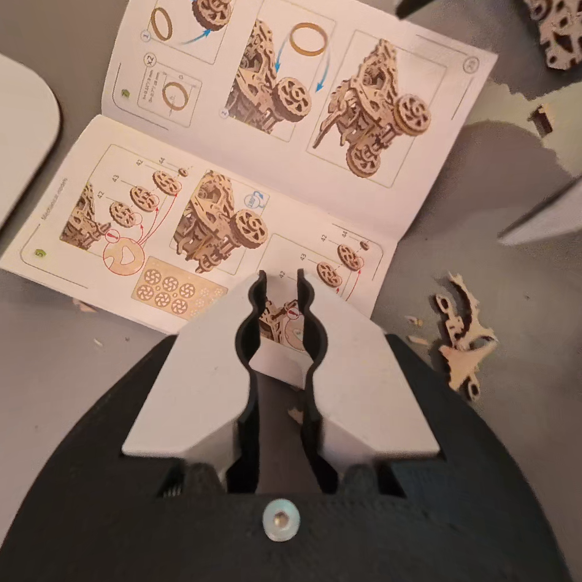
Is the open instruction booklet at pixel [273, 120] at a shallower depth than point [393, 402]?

no

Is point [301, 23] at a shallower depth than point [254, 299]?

no

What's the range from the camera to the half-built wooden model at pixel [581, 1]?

164 mm

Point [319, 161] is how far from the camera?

155 mm

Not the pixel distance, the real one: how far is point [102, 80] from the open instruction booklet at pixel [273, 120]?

92 mm

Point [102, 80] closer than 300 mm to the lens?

yes

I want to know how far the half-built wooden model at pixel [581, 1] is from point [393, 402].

227 mm

